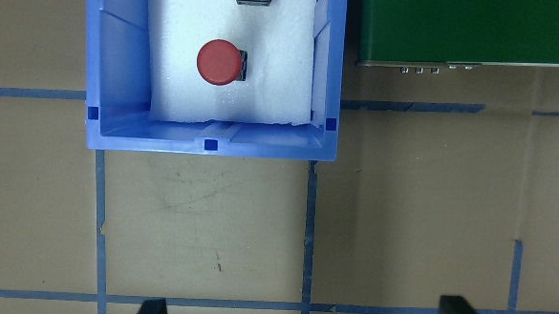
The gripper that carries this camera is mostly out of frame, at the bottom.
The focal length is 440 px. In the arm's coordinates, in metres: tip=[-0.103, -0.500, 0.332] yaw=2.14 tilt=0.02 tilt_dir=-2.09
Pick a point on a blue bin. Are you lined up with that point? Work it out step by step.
Blue bin: pixel (114, 34)
Spot straight below the gripper: (281, 173)
Error right in the image ≈ -0.140 m
Error up in the image ≈ 0.137 m
Image right, in the arm's axes = (cos(yaw), sin(yaw)) = (cos(2.14), sin(2.14)) = (-0.539, 0.842)
Image up, in the arm's axes = (-sin(yaw), cos(yaw)) = (-0.842, -0.539)
Move = error right * image right + error up * image up = -0.140 * (-0.539, 0.842) + 0.137 * (-0.842, -0.539) = (-0.040, -0.192) m
New position = tip + move = (-0.103, -0.500) + (-0.040, -0.192) = (-0.143, -0.692) m
Length of the move = sqrt((-0.040)^2 + (-0.192)^2) = 0.196 m
Lined up (within 0.02 m)? 0.196 >= 0.02, so no
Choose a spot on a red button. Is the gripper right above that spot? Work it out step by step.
Red button: pixel (220, 62)
Spot straight below the gripper: (281, 173)
Error right in the image ≈ -0.052 m
Error up in the image ≈ 0.113 m
Image right, in the arm's axes = (cos(yaw), sin(yaw)) = (cos(2.14), sin(2.14)) = (-0.539, 0.842)
Image up, in the arm's axes = (-sin(yaw), cos(yaw)) = (-0.842, -0.539)
Move = error right * image right + error up * image up = -0.052 * (-0.539, 0.842) + 0.113 * (-0.842, -0.539) = (-0.067, -0.105) m
New position = tip + move = (-0.103, -0.500) + (-0.067, -0.105) = (-0.170, -0.605) m
Length of the move = sqrt((-0.067)^2 + (-0.105)^2) = 0.125 m
Lined up (within 0.02 m)? 0.125 >= 0.02, so no
